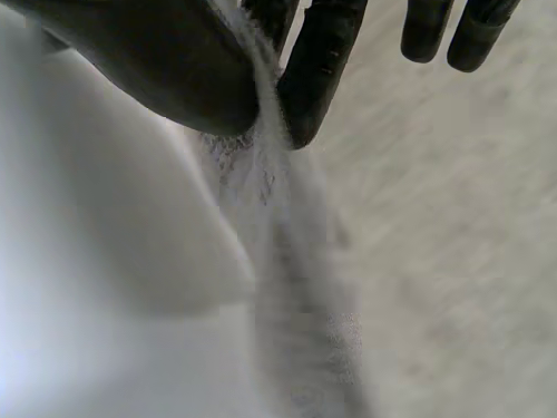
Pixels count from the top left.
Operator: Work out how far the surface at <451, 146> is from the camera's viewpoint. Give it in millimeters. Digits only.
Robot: 559
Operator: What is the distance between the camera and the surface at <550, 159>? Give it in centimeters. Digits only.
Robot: 51.0
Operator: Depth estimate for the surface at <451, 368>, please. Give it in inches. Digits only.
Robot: 21.1
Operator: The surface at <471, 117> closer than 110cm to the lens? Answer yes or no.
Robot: yes
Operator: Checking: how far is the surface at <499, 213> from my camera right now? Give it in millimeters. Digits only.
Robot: 529
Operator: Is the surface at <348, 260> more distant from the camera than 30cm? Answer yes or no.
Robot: yes
